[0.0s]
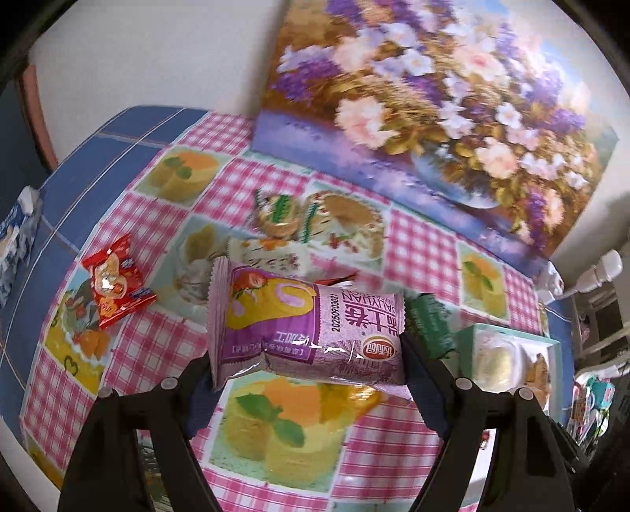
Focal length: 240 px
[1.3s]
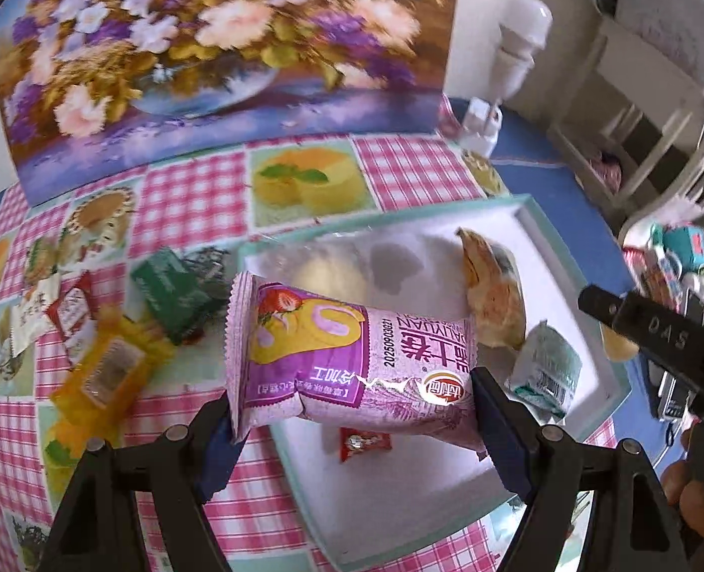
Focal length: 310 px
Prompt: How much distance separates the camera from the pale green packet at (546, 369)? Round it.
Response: 18 centimeters

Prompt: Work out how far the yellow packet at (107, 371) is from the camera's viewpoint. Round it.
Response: 14 centimeters

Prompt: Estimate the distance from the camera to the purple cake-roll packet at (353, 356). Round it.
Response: 9 centimeters

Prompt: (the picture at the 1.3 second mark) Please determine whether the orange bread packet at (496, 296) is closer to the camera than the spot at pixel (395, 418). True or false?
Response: False

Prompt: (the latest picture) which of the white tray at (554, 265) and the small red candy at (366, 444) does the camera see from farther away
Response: The white tray

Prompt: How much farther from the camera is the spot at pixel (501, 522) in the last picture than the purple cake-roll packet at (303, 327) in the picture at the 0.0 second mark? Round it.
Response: 7 centimeters

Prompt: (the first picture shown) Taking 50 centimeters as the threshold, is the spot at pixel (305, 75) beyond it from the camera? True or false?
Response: False

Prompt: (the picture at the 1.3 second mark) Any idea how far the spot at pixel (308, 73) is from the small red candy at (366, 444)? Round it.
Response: 34 centimeters

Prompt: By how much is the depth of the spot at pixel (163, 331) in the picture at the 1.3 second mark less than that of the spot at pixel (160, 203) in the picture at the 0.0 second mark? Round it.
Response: 5 centimeters

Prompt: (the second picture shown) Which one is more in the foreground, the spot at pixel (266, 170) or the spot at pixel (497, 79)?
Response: The spot at pixel (497, 79)

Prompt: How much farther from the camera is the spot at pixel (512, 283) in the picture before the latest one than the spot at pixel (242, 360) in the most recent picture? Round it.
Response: 24 centimeters

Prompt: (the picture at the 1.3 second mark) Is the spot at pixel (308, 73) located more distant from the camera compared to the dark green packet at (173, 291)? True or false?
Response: True

